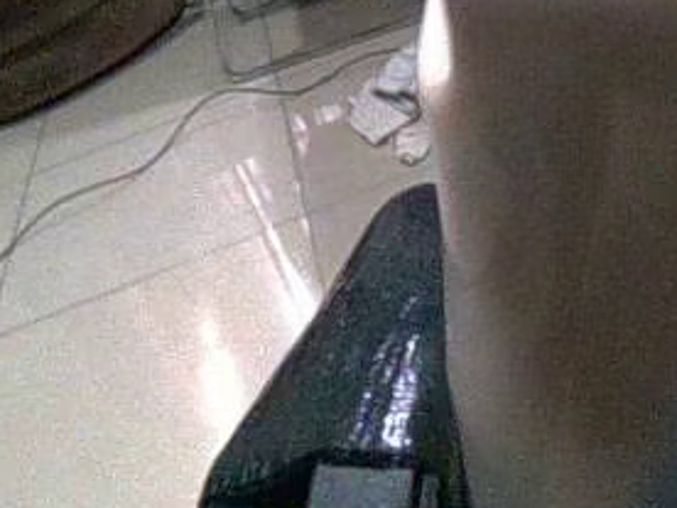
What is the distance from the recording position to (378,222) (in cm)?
7.6

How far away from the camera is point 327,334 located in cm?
7.0

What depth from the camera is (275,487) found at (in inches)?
2.36

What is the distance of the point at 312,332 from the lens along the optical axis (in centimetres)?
7.6

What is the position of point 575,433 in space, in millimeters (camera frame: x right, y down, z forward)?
(14, 11, 58)

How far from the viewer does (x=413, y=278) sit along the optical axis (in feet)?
0.221

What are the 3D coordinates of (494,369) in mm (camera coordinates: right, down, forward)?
(9, 7, 59)

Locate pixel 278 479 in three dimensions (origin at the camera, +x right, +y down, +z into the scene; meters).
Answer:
(-0.003, 0.013, 0.060)

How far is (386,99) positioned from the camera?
1.610m

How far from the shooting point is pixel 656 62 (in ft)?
0.158

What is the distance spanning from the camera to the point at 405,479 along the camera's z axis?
0.186 ft

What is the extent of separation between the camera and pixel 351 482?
0.058m
